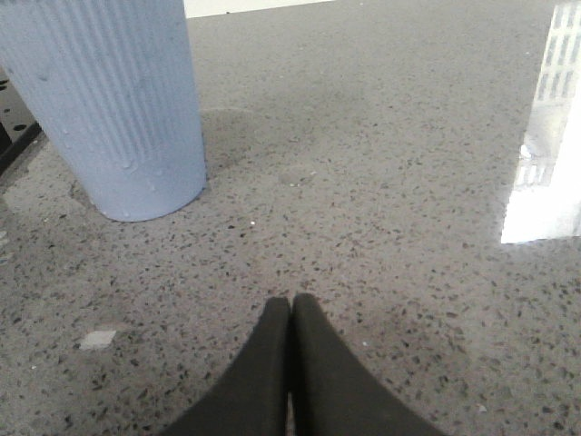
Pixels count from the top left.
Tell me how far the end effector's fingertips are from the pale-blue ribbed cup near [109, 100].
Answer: 4.4 in
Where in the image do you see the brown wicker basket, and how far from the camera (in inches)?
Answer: I don't see the brown wicker basket anywhere in the frame.
